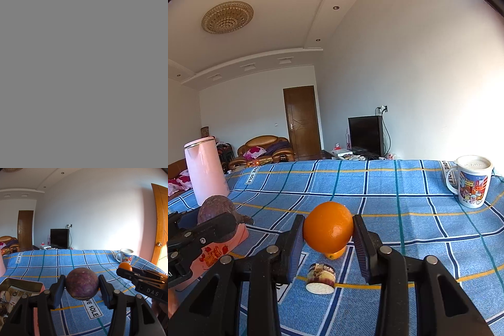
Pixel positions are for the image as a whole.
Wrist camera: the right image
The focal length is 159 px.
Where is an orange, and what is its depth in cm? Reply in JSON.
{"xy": [328, 231], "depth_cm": 10.2}
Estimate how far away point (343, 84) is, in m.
2.41
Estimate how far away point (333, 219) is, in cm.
10.4
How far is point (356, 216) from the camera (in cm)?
11.2
